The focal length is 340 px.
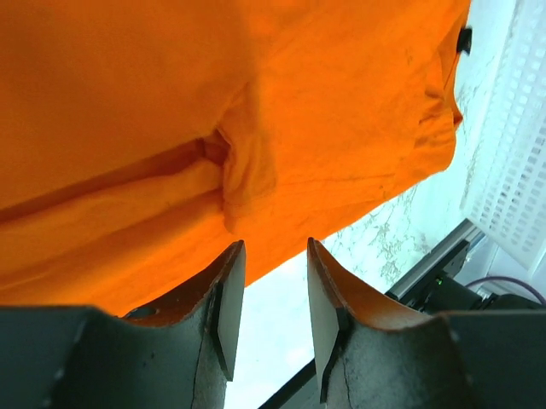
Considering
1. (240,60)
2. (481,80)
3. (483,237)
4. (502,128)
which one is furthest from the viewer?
(483,237)

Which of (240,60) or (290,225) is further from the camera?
(290,225)

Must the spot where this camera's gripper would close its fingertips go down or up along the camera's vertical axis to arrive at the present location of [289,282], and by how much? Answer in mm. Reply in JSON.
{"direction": "down", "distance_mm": 41}

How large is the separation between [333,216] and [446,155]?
0.13 meters

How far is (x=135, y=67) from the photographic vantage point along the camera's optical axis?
11.5 cm

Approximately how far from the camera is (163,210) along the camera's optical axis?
0.491 ft

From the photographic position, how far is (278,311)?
0.874 feet

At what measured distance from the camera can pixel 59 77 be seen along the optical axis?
104 millimetres

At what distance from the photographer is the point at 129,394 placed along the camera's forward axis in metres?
0.04

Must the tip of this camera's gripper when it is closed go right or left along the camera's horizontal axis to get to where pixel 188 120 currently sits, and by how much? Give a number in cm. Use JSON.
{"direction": "left", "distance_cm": 3.4}

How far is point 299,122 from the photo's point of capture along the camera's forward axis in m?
0.17

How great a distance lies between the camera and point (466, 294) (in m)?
0.45

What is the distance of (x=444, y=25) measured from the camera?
0.21m

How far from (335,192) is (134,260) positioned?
0.14 meters

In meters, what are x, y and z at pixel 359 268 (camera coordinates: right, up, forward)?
(0.080, -0.062, 0.328)

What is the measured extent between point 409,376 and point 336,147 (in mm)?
175

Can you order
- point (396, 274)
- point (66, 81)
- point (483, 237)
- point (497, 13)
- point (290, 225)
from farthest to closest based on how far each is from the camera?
point (483, 237), point (396, 274), point (497, 13), point (290, 225), point (66, 81)

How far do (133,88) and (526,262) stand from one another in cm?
42.8

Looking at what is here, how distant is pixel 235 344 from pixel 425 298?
0.43 metres

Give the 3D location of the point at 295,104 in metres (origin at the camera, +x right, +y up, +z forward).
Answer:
(0.009, 0.050, 0.166)

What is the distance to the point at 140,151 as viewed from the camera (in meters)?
0.13

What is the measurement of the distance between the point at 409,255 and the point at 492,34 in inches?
9.40

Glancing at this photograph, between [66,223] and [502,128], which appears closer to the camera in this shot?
[66,223]

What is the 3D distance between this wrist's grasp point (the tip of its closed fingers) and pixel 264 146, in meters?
0.05

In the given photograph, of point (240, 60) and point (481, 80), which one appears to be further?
point (481, 80)

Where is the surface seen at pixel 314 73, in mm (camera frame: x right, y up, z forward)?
(18, 65, 165)

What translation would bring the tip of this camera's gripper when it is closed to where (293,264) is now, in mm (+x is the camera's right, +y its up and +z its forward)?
(14, -25, 101)
